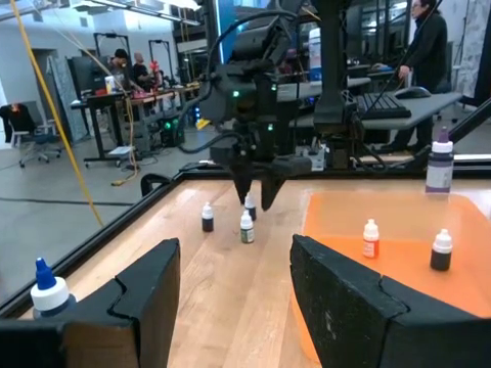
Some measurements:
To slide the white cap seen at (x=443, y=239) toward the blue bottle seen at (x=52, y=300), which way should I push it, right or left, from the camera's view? left
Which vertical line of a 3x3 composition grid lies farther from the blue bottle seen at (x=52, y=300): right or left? right
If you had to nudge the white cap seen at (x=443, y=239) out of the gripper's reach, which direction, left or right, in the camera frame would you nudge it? right
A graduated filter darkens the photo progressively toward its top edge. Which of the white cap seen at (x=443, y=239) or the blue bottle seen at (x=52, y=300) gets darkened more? the white cap
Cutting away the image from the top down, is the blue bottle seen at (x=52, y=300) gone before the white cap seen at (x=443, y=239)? no
